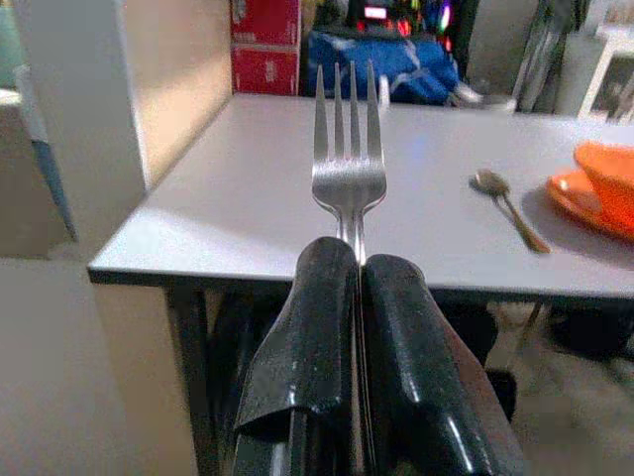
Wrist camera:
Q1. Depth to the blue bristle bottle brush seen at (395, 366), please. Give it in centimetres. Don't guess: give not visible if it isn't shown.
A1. not visible

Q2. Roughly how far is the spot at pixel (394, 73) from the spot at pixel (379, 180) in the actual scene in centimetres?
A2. 81.7cm.

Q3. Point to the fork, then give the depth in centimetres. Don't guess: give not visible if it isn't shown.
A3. (349, 158), 13.3cm

